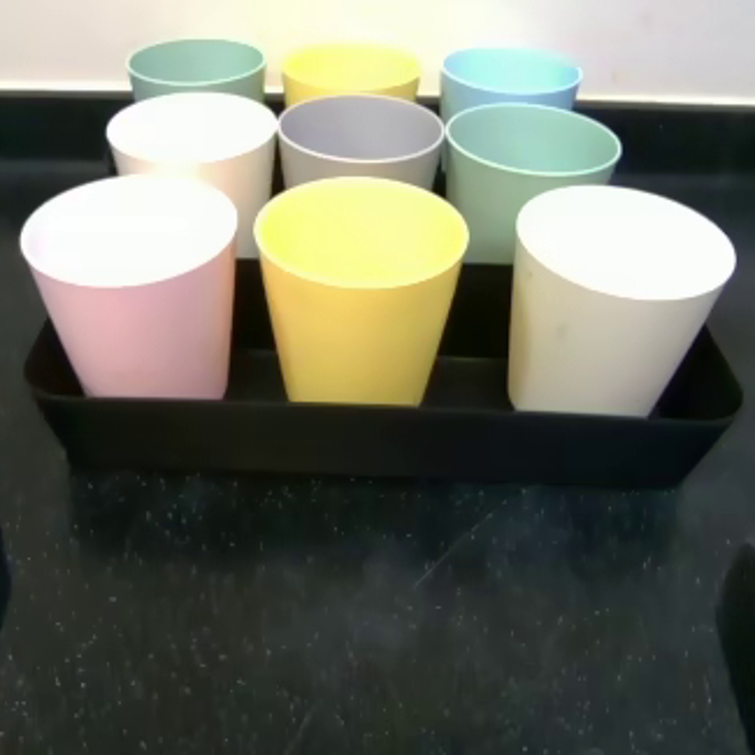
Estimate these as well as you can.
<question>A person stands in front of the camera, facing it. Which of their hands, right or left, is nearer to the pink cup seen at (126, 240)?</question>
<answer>Right.</answer>
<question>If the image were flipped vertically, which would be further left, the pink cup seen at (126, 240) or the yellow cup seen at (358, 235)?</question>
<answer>The pink cup.</answer>
